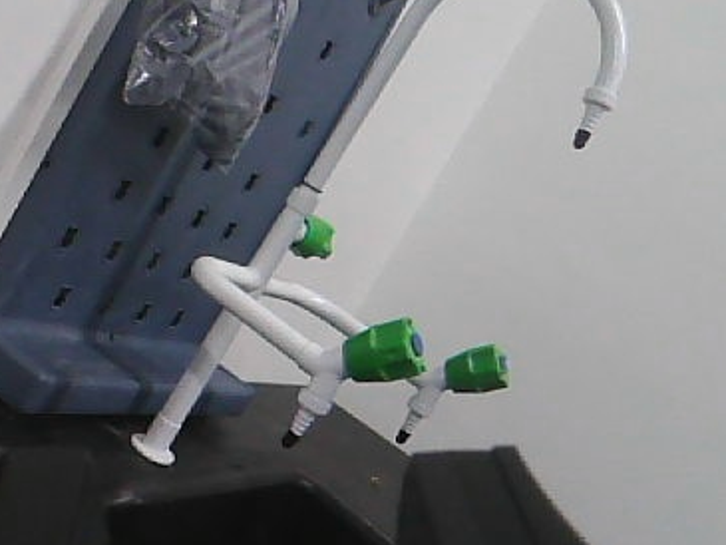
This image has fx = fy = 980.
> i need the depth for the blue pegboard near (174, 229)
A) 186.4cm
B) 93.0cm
B)
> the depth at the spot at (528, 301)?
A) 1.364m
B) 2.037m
A)
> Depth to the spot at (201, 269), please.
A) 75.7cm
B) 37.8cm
A)
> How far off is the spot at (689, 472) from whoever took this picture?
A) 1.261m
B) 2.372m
A)
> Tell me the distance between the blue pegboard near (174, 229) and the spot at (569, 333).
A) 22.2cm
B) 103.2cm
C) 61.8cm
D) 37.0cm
C)
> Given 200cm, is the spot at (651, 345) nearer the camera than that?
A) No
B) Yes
B)
